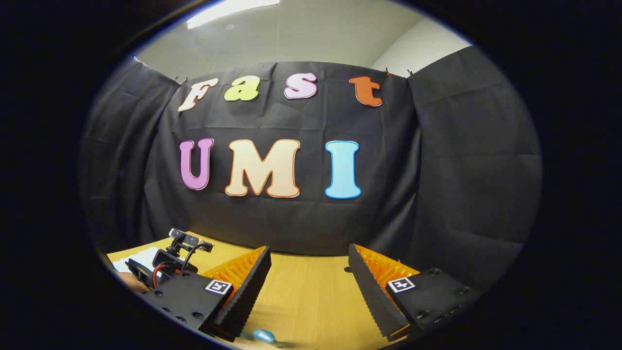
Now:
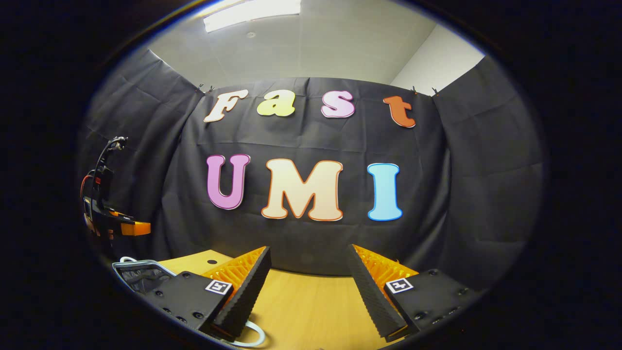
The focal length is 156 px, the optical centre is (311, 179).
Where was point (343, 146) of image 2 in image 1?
[302, 125]
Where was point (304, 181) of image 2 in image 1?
[262, 159]
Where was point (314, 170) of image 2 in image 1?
[272, 149]
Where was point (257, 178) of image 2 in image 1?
[222, 159]
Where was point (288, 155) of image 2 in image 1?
[249, 136]
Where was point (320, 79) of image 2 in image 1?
[287, 64]
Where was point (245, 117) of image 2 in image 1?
[213, 104]
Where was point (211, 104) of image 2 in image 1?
[185, 94]
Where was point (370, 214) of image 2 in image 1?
[327, 191]
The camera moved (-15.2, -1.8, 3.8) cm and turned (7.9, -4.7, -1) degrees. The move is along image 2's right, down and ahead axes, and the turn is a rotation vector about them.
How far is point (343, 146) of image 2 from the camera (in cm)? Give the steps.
In image 1: (302, 125)
Lens distortion: too large to triangulate
Depth by eye ~ 81.3 cm
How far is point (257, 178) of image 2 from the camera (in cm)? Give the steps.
In image 1: (222, 159)
Lens distortion: too large to triangulate
Depth by eye ~ 74.6 cm
